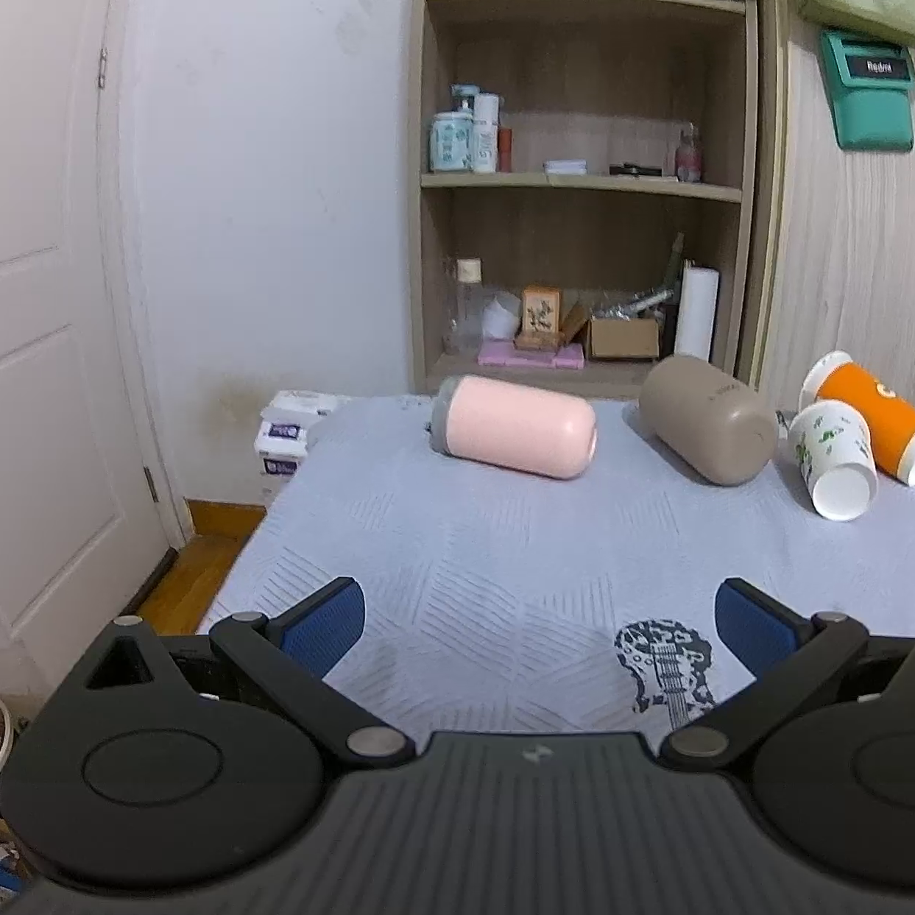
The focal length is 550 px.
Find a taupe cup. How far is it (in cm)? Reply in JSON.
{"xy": [707, 429], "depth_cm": 38.1}
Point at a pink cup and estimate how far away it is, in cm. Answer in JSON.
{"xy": [515, 436], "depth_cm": 39.0}
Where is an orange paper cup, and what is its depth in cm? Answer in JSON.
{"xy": [877, 427], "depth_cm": 42.0}
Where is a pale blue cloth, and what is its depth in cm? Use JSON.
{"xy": [527, 544], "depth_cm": 33.3}
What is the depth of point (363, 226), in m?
1.06
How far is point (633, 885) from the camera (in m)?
0.04
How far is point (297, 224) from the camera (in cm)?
105.6
